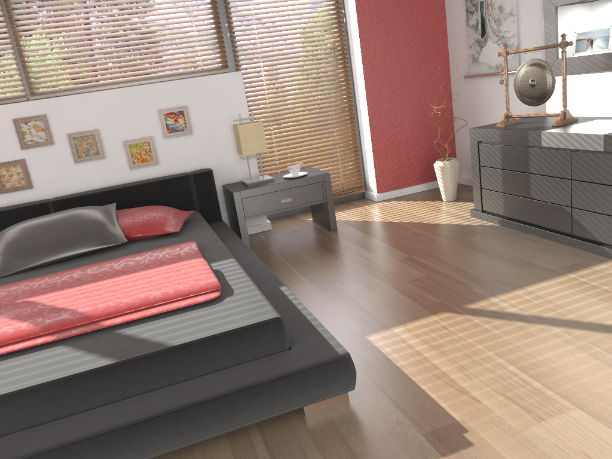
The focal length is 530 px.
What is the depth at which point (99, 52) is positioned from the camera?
3750mm

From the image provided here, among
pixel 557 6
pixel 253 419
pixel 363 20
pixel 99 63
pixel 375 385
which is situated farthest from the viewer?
pixel 363 20

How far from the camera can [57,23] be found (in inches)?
143

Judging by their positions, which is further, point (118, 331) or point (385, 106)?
point (385, 106)

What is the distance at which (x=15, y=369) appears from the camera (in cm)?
170

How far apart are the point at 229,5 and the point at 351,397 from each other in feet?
10.5

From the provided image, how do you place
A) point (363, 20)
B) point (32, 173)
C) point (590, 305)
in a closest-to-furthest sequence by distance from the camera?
1. point (590, 305)
2. point (32, 173)
3. point (363, 20)

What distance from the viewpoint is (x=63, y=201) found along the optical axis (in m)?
3.44

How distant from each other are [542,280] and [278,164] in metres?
2.40

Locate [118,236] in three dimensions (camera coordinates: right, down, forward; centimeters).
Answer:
(-107, 4, 302)

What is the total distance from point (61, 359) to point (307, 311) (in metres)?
0.89

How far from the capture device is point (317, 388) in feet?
5.60

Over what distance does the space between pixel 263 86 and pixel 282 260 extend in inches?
63.4

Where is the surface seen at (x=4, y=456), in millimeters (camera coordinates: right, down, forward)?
(-833, 629, 1465)

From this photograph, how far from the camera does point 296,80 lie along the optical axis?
4241 millimetres

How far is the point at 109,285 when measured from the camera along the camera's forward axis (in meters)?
2.22

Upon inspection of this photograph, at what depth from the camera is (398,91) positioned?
4.36 metres

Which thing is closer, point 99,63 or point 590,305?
point 590,305

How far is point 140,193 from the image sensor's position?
359 cm

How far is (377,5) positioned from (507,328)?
9.78ft

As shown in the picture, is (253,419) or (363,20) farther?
(363,20)

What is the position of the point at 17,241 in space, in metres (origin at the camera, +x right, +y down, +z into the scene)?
(-1.56, 0.06, 2.87)

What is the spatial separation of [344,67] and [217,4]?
1115 millimetres
